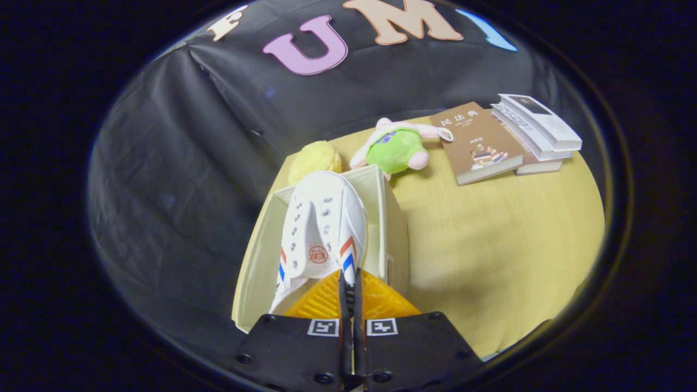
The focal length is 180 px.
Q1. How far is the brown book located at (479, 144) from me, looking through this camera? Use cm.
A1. Roughly 30.3 centimetres from the viewpoint.

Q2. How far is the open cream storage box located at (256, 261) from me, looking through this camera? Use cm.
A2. Roughly 22.8 centimetres from the viewpoint.

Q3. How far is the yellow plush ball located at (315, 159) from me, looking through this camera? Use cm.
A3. Roughly 46.7 centimetres from the viewpoint.

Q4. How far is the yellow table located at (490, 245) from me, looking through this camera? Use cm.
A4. Roughly 24.1 centimetres from the viewpoint.

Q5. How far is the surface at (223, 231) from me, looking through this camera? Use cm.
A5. Roughly 62.8 centimetres from the viewpoint.

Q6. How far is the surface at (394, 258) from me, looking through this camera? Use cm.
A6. Roughly 18.6 centimetres from the viewpoint.

